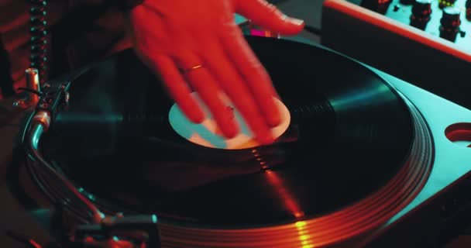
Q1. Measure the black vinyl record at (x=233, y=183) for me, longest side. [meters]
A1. About 0.298 metres.

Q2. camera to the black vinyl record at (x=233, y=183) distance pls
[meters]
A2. About 0.685 metres.

